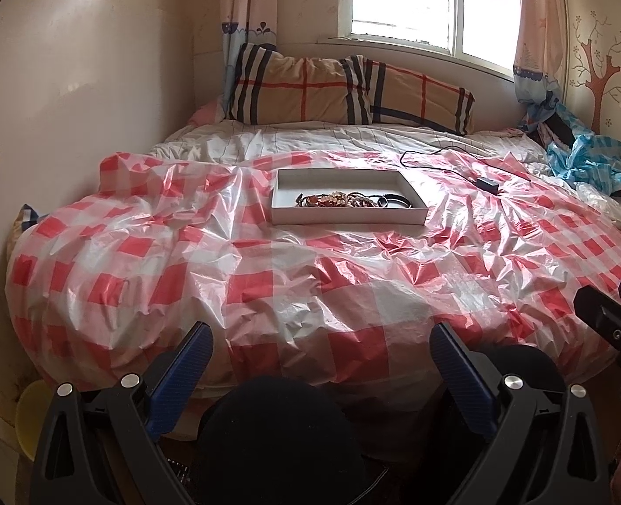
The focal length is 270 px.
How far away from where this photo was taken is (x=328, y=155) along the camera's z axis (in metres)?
0.775

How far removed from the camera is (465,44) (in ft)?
3.378

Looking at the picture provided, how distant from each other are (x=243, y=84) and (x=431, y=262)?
1101 mm

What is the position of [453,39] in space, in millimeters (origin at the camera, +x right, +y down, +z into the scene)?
(819, -1233, 1029)

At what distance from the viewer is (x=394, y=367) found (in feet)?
0.801

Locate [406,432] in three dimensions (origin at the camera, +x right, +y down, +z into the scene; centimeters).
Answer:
(11.2, 21.5, 25.6)

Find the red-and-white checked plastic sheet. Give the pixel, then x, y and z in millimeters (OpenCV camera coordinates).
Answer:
(278, 279), at (-39, 33, 326)

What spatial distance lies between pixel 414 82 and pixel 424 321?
1.226 metres

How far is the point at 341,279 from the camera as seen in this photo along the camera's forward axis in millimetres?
307

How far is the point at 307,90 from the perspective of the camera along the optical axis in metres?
1.013

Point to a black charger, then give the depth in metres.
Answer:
(488, 183), 0.631 metres

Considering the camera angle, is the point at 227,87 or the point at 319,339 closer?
the point at 319,339

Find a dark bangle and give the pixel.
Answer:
[394, 199]

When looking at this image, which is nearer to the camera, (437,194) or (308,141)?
(437,194)

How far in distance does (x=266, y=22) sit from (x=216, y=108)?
508 millimetres

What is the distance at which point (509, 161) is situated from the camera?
76.4cm

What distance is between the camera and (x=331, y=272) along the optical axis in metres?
0.319

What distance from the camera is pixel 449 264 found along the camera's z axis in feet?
1.138

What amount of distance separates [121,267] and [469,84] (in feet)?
5.410

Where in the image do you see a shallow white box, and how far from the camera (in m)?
[348, 216], 0.467 m

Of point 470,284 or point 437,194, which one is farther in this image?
point 437,194
